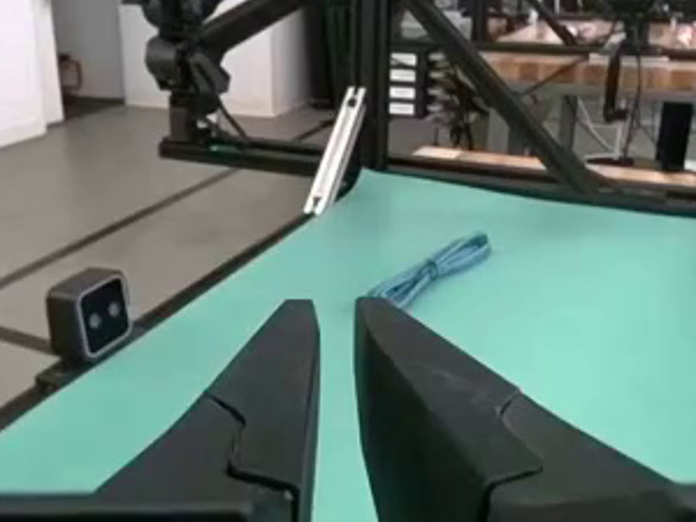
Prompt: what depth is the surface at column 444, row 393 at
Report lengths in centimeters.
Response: 7.8 cm

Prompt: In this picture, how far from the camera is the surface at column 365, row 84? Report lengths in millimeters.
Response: 799 mm

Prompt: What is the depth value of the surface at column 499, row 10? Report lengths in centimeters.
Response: 222.1 cm

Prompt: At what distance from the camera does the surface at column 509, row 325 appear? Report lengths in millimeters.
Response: 528 mm

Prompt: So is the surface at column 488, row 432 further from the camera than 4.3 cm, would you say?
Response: Yes

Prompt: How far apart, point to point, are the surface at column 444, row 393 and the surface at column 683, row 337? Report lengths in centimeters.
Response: 49.0 cm

